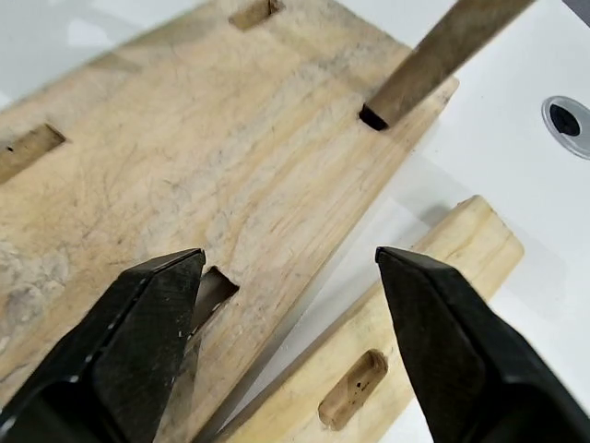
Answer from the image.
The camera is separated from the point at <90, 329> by 57 mm.
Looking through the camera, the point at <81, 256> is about 102 mm away.
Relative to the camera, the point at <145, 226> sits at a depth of 109 mm.
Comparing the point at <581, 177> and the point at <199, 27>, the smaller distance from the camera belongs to the point at <199, 27>.
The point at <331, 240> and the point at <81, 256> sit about 95 mm from each other.
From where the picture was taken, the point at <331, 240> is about 120 mm away.
